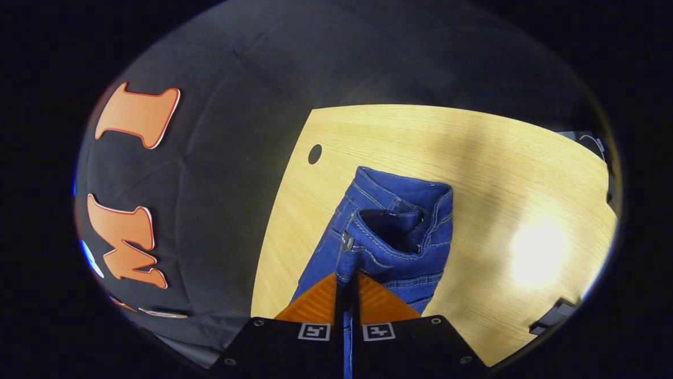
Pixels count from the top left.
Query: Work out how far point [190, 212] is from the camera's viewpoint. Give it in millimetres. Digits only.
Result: 394
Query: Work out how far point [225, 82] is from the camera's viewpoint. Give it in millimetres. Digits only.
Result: 325
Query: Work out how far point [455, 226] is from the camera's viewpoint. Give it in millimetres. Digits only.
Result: 185
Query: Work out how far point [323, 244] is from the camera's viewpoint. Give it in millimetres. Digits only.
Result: 329
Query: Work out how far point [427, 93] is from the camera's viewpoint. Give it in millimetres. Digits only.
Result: 519
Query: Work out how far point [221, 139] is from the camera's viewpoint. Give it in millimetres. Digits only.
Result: 398
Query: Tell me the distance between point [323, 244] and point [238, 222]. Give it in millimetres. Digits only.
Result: 349
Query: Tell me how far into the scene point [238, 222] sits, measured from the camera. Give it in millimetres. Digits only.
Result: 523
